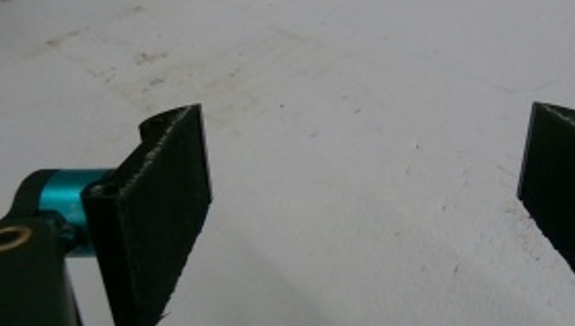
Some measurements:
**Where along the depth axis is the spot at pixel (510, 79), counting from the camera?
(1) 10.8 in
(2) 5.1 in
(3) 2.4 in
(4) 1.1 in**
1

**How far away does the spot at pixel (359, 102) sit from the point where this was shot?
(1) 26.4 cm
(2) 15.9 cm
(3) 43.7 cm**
1

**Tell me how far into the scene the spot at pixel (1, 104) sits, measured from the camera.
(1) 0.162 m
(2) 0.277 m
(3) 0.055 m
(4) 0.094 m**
2

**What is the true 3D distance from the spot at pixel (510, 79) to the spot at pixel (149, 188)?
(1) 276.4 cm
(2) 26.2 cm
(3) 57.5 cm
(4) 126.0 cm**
2

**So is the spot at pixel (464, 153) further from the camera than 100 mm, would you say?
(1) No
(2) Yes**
2

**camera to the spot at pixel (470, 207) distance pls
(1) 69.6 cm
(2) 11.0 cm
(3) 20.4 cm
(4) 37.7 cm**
3

